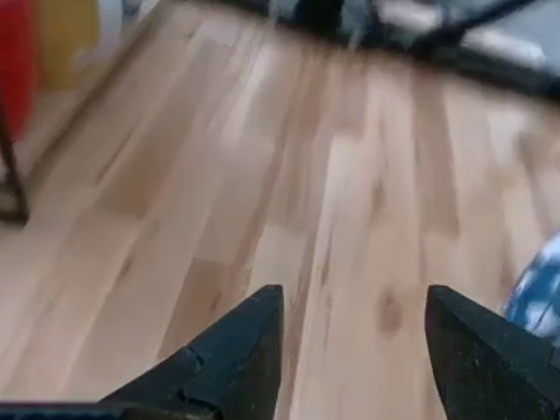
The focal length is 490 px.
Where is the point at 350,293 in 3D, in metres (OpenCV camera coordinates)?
(0.054, 0.064, 0.367)

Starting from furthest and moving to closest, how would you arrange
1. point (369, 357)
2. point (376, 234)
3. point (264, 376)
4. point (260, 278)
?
1. point (376, 234)
2. point (260, 278)
3. point (369, 357)
4. point (264, 376)

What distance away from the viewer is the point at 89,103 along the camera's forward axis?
456mm

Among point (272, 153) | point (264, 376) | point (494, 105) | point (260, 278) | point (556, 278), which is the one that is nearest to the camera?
point (264, 376)

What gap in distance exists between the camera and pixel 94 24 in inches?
14.05

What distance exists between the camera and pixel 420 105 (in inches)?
22.75

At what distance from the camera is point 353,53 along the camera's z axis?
2.060 ft

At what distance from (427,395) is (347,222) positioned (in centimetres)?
15.6

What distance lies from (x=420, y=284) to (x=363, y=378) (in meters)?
0.101

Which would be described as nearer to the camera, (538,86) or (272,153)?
(272,153)

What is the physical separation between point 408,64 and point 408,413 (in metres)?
0.472

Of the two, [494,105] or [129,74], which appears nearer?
[129,74]

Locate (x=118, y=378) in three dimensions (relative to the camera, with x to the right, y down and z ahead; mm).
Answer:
(-95, 100, 293)

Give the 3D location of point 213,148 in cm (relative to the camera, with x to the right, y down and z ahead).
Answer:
(-5.9, -5.5, 44.9)

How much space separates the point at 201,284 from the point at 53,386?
0.356ft

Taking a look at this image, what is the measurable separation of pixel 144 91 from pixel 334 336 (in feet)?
0.991

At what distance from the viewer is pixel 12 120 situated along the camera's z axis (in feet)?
1.051

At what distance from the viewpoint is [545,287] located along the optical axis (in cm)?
31.1

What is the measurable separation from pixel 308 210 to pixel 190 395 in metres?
0.361

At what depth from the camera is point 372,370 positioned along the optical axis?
32.6 cm

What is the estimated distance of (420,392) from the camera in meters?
0.322

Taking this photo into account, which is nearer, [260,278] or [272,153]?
[260,278]

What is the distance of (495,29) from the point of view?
0.724 m
